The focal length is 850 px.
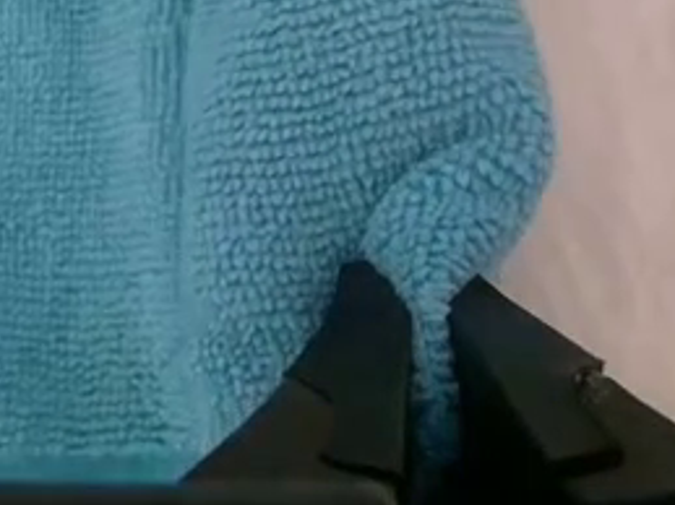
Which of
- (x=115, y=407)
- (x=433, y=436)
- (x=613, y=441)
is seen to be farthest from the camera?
(x=115, y=407)

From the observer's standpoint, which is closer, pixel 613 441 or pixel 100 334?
pixel 613 441

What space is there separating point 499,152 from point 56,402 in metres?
0.079

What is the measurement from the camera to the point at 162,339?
0.135m

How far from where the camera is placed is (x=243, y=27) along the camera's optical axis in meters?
0.109

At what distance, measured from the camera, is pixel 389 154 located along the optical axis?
10.5 cm

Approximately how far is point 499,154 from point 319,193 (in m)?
0.023

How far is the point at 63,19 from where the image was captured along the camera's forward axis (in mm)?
145

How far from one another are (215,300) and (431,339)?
29 millimetres

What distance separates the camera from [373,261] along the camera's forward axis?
0.104 metres

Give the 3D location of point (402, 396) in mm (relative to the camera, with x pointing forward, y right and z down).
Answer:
(73, 6, 12)

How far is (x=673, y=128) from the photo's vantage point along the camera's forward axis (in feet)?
0.470

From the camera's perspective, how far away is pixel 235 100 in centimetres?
10.7

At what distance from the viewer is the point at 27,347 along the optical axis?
136 millimetres

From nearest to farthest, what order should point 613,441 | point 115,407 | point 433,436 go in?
point 613,441
point 433,436
point 115,407

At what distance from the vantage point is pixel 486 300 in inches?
3.71

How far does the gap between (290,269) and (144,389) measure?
0.043 metres

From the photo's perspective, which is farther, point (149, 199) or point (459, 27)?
point (149, 199)

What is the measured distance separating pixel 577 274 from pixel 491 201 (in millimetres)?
43

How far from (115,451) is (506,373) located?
77mm

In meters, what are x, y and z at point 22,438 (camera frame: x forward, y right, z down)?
(0.134, -0.049, 0.029)

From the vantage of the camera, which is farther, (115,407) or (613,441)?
(115,407)

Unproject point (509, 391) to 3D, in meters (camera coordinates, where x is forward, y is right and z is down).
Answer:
(0.073, 0.015, 0.012)
